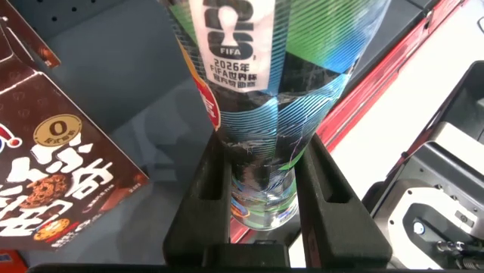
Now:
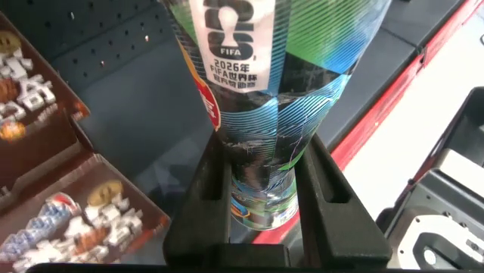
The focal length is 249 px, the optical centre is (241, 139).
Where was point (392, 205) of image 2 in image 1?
[384, 179]
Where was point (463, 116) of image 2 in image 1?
[461, 89]
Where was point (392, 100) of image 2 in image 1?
[393, 66]
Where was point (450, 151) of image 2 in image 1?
[446, 124]
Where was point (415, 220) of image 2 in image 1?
[407, 192]
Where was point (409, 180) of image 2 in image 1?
[403, 153]
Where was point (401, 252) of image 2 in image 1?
[391, 222]
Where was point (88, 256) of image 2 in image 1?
[47, 211]
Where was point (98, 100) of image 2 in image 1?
[70, 49]
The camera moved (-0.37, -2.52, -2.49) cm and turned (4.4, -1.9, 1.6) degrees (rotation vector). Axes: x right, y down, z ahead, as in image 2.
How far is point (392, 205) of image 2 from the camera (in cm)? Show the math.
Same point in image 1: (384, 179)
Lens distortion: small
Corrected for the turn = (384, 179) rotated by (-4.4, 1.9, -1.6) degrees = (399, 196)
Disparity in y = 196 − 205 = -9 px, too small to triangulate
Depth by eye ≈ 45.1 cm
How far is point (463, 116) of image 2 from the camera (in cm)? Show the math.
Same point in image 1: (461, 89)
Lens distortion: small
Corrected for the turn = (461, 89) rotated by (-4.4, 1.9, -1.6) degrees = (472, 101)
Disparity in y = 101 − 116 = -15 px
Pixels from centre = 101 − 139 = -38 px
Depth = (focal length × move down − pixels from centre × move ahead) / disparity = (249 × (-2.52) − (-38) × (-2.49)) / (-15) = (-627.48 − 94.62) / (-15) = -722.1 / (-15) = 48.1 cm
